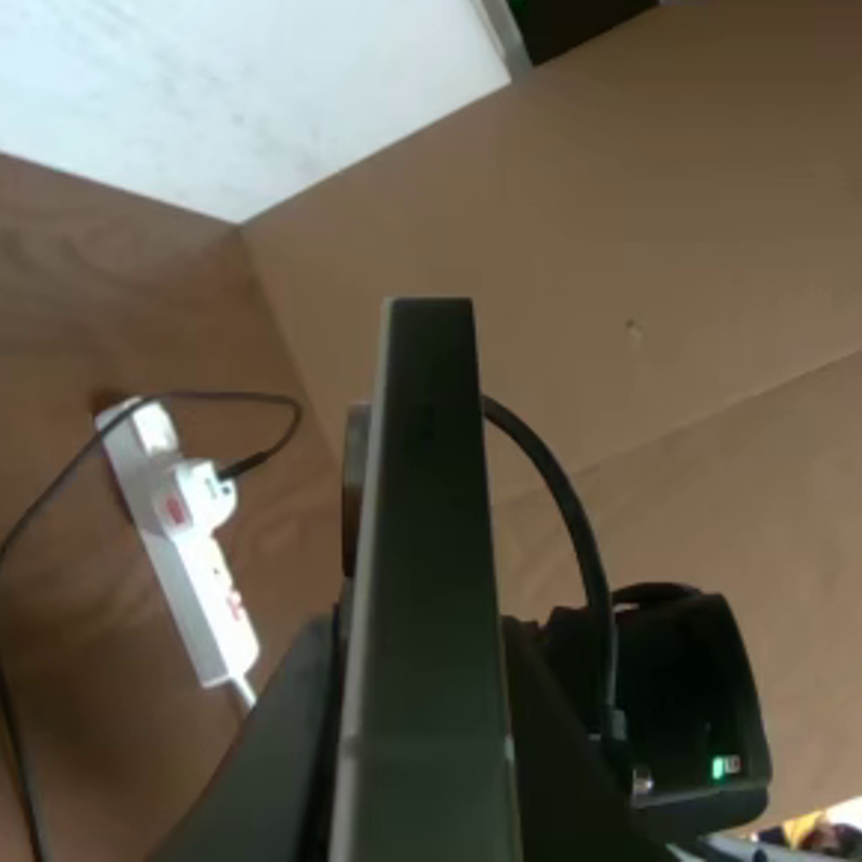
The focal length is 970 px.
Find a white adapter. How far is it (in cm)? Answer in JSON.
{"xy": [179, 500], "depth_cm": 65.3}
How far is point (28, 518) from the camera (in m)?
0.565
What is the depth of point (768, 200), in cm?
96.7
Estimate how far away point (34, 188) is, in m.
0.735
